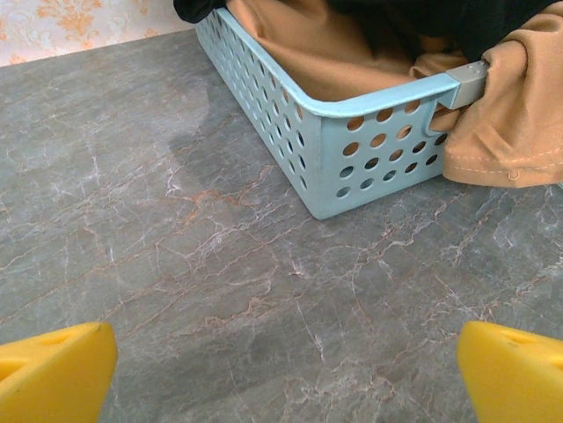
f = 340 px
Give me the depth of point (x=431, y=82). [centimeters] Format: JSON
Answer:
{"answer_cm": 13.9}
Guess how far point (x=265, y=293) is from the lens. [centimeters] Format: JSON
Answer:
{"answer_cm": 17.6}
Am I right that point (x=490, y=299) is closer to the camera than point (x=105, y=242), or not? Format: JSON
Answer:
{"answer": true}
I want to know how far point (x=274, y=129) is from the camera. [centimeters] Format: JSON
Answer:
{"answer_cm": 20.2}
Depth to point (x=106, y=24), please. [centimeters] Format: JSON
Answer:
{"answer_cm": 36.7}
